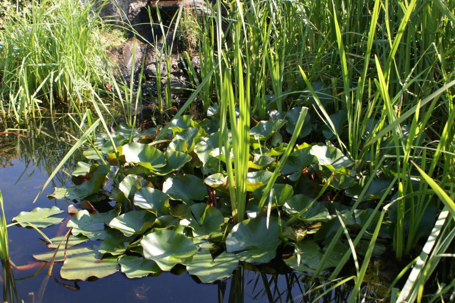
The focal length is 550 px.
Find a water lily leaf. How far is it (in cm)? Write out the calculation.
Location: (84, 185)
Edge pixels: (49, 197), (107, 172)
Size in pixels = √((107 − 49)² + (197 − 172)²) = 63 px
Actual size ≈ 24.5 cm
Depth = focal length × actual size / size in pixels = 550 × 24.5 / 63 = 213.9 cm
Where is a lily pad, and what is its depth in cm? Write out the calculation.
Location: (87, 265)
Edge pixels: (62, 266), (117, 263)
Size in pixels = √((117 − 62)² + (266 − 263)²) = 55 px
Actual size ≈ 17.7 cm
Depth = focal length × actual size / size in pixels = 550 × 17.7 / 55 = 177.0 cm
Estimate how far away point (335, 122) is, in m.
2.271
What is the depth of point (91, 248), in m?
1.832
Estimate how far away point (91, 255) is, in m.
1.801
